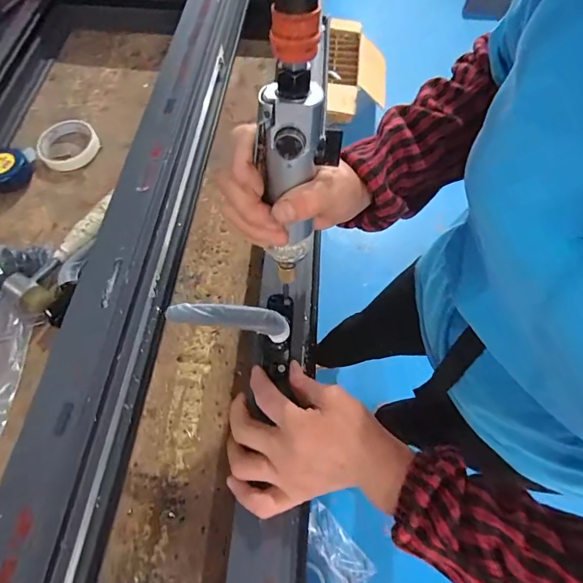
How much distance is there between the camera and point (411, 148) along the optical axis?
13.02 inches

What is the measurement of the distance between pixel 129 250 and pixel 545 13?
0.349 m

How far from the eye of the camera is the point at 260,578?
0.339 metres

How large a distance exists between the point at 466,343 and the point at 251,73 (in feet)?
1.906

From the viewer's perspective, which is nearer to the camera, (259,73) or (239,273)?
(239,273)

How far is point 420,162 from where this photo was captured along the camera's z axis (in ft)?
1.108

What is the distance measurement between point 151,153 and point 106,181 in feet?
0.630

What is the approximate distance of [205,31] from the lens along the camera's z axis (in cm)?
53.0

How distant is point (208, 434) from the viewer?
0.432 meters

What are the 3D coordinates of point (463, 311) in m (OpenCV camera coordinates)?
(0.157, 0.017, 0.367)

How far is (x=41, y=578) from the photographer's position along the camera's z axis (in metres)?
0.272

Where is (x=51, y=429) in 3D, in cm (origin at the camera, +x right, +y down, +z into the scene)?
(-18.8, 10.7, 29.7)

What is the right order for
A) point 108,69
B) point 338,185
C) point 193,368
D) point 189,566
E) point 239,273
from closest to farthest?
1. point 338,185
2. point 189,566
3. point 193,368
4. point 239,273
5. point 108,69

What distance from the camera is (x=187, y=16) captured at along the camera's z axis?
20.47 inches

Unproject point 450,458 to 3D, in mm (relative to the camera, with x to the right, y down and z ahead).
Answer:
(123, 129, 318)

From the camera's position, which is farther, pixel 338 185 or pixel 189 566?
pixel 189 566

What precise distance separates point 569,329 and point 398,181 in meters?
0.175

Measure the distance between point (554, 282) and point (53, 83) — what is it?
77.9cm

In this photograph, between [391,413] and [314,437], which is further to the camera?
[391,413]

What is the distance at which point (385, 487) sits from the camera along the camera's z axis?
32.9cm

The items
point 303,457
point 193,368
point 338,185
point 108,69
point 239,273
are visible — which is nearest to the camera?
point 338,185

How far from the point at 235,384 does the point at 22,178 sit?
0.426 metres

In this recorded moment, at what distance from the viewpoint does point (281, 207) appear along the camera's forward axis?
26.2cm
